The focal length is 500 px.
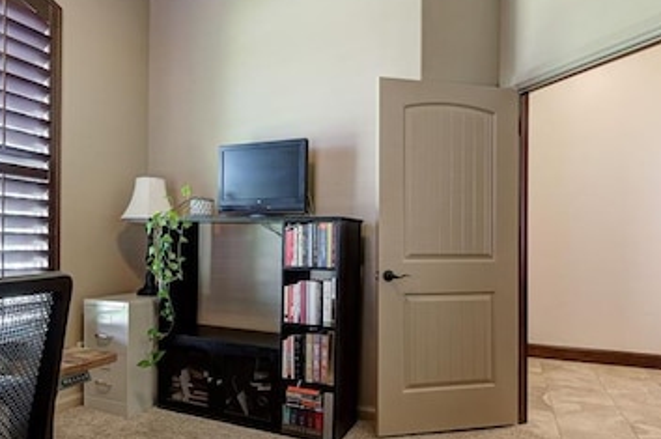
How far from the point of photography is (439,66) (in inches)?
121

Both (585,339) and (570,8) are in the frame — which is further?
(585,339)

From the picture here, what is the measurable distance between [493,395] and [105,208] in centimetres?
272

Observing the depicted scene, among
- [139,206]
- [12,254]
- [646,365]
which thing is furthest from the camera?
[646,365]

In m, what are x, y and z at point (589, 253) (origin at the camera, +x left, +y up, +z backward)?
(-2.25, -0.32, -4.72)

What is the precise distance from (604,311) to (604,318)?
0.21 ft

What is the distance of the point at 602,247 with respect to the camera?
468cm

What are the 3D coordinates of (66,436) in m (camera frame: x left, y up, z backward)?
(1.43, -1.17, -2.45)

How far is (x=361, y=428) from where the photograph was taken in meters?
2.84

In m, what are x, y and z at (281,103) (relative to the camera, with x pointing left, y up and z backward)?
(0.35, 0.76, -3.30)

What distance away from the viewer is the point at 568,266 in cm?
477

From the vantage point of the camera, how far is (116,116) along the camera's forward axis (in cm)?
336

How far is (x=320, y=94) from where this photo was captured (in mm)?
3214

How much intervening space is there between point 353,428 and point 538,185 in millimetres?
3128

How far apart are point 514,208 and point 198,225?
200 cm

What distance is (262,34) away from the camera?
340cm

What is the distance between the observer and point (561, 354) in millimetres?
4704

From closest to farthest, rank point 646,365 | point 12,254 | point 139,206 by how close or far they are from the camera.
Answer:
point 12,254
point 139,206
point 646,365

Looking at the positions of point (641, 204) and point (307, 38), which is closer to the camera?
point (307, 38)

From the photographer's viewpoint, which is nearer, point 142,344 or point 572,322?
point 142,344

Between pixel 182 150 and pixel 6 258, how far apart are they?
1.42 meters

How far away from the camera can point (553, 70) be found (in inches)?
111

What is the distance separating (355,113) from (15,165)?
2.01 metres
